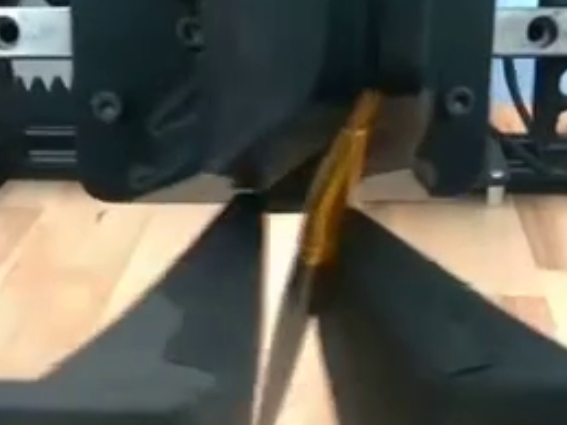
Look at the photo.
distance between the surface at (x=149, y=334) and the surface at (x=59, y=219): 506 mm.
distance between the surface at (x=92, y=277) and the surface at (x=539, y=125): 383 mm.
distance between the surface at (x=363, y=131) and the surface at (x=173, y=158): 34 mm.
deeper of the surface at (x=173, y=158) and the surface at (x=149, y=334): The surface at (x=173, y=158).
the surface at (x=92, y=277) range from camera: 481 mm.
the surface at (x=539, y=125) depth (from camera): 150 mm.
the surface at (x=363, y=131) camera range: 88 mm.
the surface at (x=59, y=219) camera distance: 546 mm.
